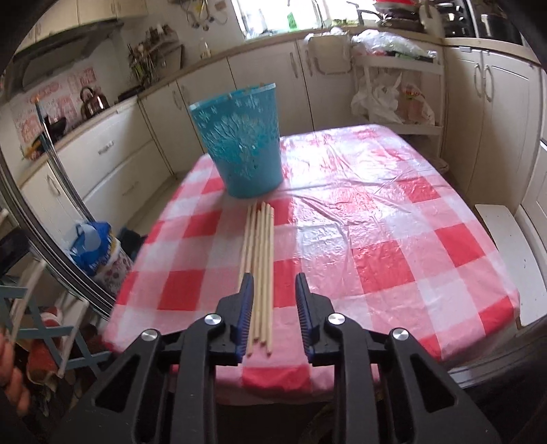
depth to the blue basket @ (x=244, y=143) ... 10.4 inches
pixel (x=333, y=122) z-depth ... 38.2 inches
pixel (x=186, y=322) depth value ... 7.4 inches
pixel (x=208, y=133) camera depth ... 10.1 inches
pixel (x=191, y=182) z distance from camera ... 16.6 inches
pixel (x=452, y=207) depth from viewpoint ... 8.4 inches
